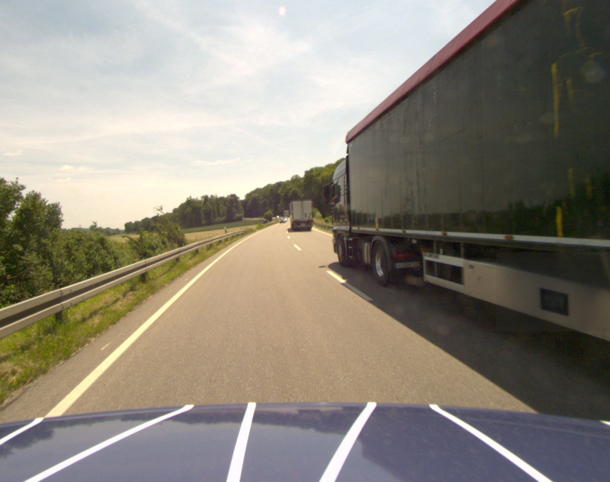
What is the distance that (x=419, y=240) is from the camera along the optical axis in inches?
253

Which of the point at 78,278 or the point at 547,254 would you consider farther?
the point at 78,278

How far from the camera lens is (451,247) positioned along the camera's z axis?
17.4 feet

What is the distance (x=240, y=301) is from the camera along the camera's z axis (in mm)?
7446

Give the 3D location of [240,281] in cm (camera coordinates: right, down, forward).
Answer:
(-188, 114, 988)

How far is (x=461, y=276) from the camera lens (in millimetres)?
5866

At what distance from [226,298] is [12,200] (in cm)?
863

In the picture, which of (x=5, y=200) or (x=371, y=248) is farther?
(x=5, y=200)

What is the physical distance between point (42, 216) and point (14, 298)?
10.9ft

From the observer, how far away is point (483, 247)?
4.72 m

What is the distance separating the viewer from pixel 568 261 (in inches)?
143

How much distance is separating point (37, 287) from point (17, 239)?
183 centimetres

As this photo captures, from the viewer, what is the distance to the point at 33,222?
11.1 m

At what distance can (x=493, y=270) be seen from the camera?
518cm

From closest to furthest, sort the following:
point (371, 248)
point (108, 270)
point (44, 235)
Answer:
1. point (371, 248)
2. point (44, 235)
3. point (108, 270)

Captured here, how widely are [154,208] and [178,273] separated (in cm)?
1719

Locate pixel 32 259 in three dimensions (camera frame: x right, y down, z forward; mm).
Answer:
(-9083, 637, 10629)

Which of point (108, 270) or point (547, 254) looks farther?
point (108, 270)

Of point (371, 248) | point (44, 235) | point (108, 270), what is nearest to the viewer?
point (371, 248)

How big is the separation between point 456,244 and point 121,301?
22.0 ft

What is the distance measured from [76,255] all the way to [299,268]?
9.02 metres

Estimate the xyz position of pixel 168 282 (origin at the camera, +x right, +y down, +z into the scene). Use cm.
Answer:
(-383, 117, 945)

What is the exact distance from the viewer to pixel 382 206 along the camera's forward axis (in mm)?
7856
